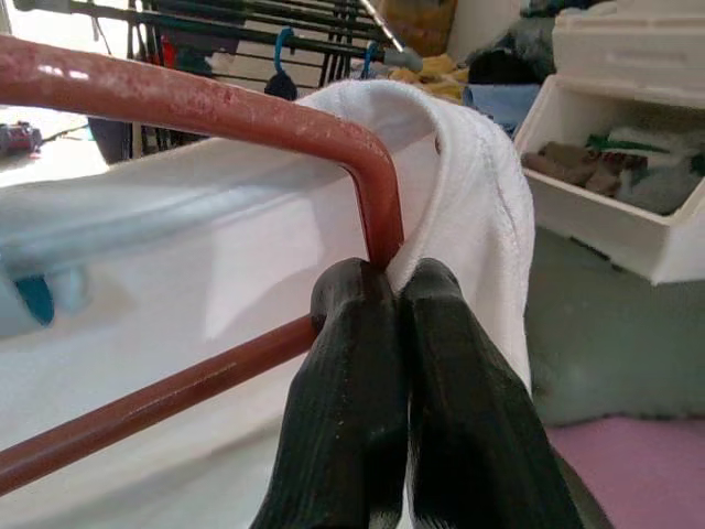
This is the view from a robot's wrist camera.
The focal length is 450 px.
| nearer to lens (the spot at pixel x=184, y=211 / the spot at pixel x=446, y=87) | spot at pixel x=184, y=211 |
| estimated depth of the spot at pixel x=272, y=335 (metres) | 0.106 |
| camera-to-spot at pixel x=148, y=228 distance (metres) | 0.103 |
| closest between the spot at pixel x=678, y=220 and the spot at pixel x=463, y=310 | spot at pixel x=463, y=310 |
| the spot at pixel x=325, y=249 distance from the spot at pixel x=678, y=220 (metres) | 0.735 |
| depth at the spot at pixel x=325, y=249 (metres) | 0.118 |
